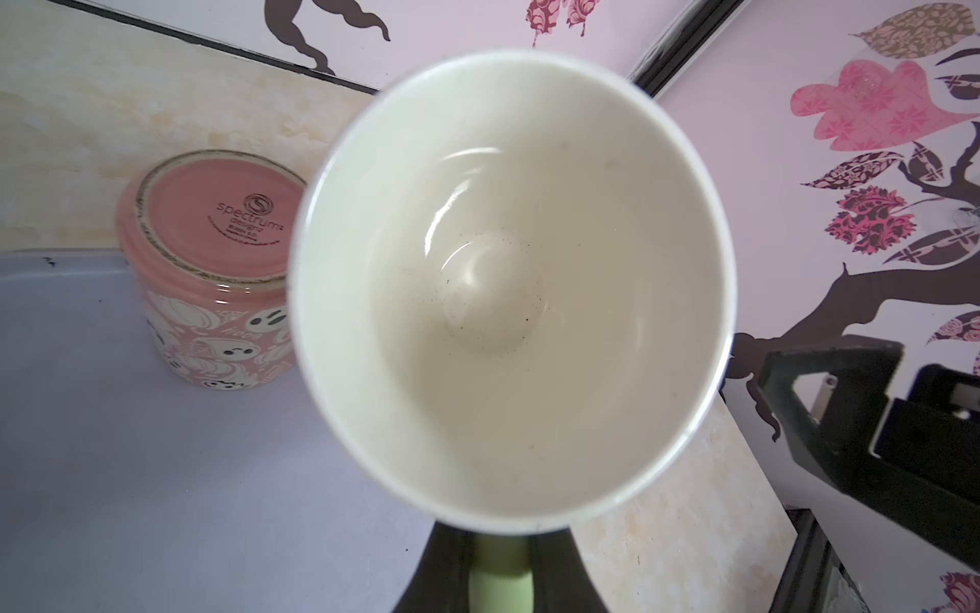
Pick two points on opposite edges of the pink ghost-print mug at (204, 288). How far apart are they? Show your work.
Real size ≈ 12.8 cm
Opposite edges: (198, 384), (213, 149)
Size in pixels = √((213 - 198)² + (384 - 149)²) = 235 px
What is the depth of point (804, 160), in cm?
53.6
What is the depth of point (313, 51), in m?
0.415
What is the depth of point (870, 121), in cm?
48.1
